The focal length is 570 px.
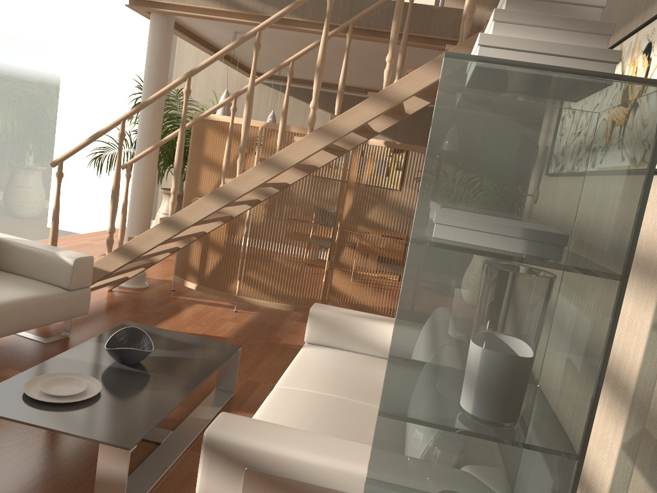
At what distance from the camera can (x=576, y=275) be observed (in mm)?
941

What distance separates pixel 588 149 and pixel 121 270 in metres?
3.99

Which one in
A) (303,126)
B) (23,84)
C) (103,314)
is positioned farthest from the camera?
(303,126)

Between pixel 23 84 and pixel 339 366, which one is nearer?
pixel 339 366

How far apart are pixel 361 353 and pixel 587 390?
2248mm

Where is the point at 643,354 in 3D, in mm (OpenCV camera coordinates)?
(799, 274, 1444)

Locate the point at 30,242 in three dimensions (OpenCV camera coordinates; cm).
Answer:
(-193, -3, 369)

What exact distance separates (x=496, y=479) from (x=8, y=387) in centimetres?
205

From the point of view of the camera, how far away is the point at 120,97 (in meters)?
7.61

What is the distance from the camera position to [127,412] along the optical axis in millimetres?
2251

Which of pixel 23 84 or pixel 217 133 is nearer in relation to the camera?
pixel 217 133

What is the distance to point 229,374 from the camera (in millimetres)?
3256

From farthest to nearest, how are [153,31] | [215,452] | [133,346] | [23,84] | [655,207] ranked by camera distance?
[23,84]
[153,31]
[133,346]
[215,452]
[655,207]

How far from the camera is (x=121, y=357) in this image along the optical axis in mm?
2607

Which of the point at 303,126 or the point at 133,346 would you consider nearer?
the point at 133,346

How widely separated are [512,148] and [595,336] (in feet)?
1.12

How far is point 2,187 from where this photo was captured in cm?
577

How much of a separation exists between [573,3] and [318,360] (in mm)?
2236

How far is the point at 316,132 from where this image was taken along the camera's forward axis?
355 centimetres

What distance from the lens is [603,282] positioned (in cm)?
94

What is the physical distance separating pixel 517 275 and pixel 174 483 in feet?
6.31

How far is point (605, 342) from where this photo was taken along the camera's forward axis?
0.95 meters

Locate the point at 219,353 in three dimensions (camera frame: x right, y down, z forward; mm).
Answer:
(-583, 573, 3052)
